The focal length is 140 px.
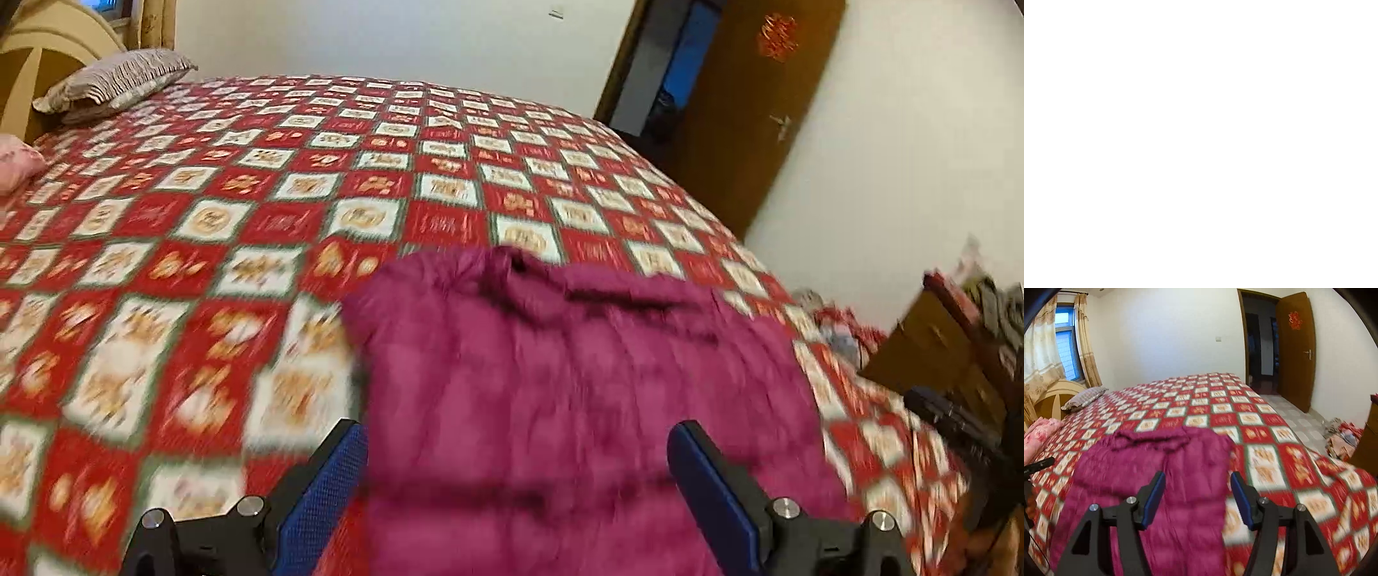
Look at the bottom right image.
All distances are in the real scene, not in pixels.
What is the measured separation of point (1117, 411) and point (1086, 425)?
232 mm

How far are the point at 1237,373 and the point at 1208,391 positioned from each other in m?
1.674

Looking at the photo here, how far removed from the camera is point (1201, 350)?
1821 millimetres

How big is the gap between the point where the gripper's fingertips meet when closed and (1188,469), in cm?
14.3

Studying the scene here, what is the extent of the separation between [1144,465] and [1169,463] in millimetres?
58

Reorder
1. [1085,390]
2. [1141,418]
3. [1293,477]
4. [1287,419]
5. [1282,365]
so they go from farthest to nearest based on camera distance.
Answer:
[1282,365], [1287,419], [1085,390], [1141,418], [1293,477]

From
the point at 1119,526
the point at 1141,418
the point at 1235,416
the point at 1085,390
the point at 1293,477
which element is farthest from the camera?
the point at 1085,390

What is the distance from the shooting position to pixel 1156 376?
80.23 inches

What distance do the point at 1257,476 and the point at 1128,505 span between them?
260mm

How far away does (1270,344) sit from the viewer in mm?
2824

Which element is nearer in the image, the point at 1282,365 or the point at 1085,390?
the point at 1085,390

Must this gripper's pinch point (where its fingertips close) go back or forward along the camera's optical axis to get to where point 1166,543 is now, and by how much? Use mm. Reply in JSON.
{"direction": "forward", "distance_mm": 31}

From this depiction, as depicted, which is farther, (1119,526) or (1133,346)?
(1133,346)

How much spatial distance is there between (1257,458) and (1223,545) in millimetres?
215

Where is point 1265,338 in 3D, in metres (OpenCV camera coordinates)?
(1.986, -2.909, 2.734)

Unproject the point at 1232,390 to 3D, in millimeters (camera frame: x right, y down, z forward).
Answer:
(200, -275, 718)

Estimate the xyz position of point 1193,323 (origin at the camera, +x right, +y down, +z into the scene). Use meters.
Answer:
(-0.051, -1.786, 1.551)

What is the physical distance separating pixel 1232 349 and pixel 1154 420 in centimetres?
202.3

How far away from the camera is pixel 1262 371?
11.048ft

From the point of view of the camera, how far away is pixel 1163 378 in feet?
6.783

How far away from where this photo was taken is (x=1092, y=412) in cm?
84.0

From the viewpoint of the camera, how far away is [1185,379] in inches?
45.15

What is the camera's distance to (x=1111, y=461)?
0.317 meters

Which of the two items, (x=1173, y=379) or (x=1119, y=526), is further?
(x=1173, y=379)

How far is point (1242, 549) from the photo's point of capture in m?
0.151

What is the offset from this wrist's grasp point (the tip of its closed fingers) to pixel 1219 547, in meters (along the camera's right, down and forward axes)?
(0.034, 0.125, 0.025)

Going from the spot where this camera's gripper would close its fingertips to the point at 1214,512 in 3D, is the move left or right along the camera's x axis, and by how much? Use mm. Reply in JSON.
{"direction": "right", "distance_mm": 27}
